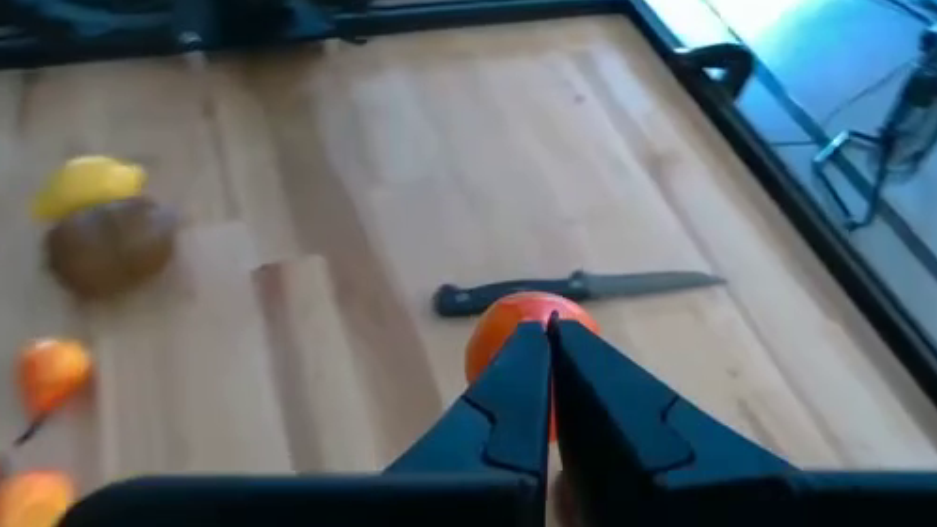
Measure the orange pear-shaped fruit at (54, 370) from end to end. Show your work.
Actual size ≈ 3.6 cm
Edges: (54, 339), (54, 409)
Apparent size = 409 − 339 = 70 px
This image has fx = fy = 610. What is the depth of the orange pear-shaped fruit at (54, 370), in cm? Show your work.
Distance from the camera = focal length × actual size ÷ apparent size = 610 × 3.6 ÷ 70 = 31.4 cm
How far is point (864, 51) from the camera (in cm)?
241.4
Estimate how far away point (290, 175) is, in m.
0.436
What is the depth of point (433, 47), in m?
0.551
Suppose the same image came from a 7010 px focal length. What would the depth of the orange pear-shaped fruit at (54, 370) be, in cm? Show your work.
Distance from the camera = focal length × actual size ÷ apparent size = 7010 × 3.6 ÷ 70 = 360.5 cm
